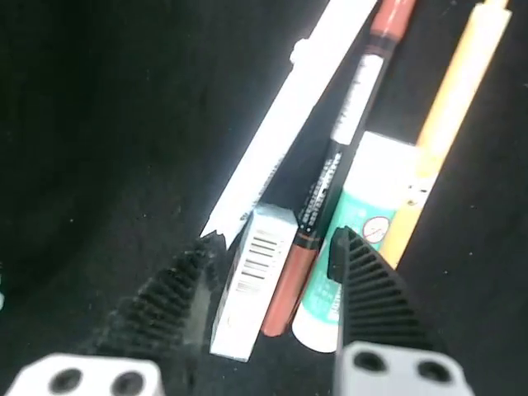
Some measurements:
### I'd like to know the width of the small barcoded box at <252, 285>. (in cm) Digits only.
1.8

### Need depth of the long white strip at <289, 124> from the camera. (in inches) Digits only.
5.0

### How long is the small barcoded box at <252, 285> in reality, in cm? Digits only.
6.3

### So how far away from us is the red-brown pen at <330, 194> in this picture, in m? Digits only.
0.137

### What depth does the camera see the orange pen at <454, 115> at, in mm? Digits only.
128

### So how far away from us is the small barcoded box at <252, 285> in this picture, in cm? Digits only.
13.7

